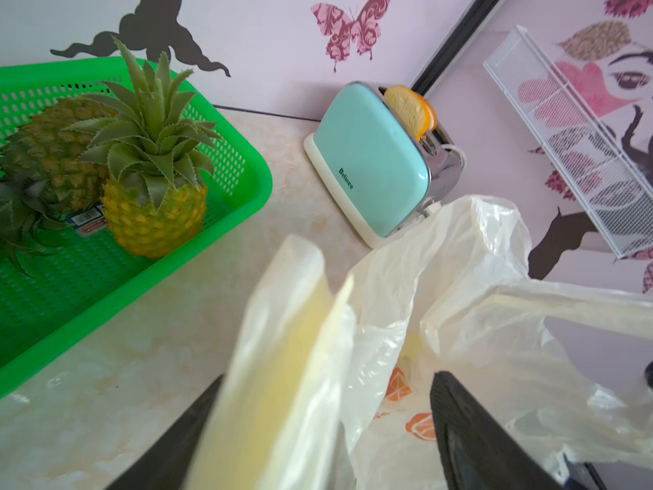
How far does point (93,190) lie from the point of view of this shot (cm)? 30.2 centimetres
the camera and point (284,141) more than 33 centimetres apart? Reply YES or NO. YES
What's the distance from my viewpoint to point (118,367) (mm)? 295 millimetres
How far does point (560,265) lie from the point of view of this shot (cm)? 55.8 centimetres
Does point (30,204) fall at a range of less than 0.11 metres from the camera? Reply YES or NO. NO
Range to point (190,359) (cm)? 32.7 centimetres
